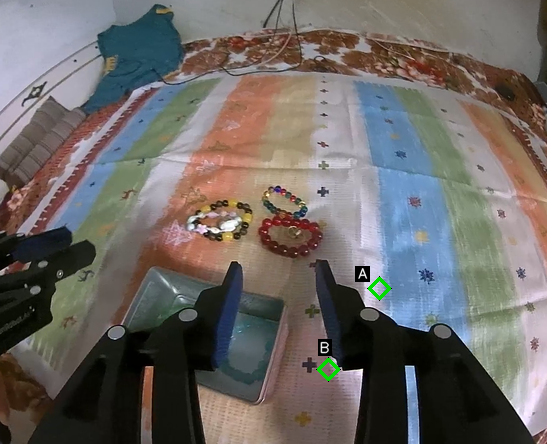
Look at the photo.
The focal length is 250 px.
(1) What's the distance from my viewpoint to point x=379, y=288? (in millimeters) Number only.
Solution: 251
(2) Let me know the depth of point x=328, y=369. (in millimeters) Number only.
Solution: 198
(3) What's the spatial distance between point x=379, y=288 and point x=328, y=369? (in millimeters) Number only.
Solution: 108
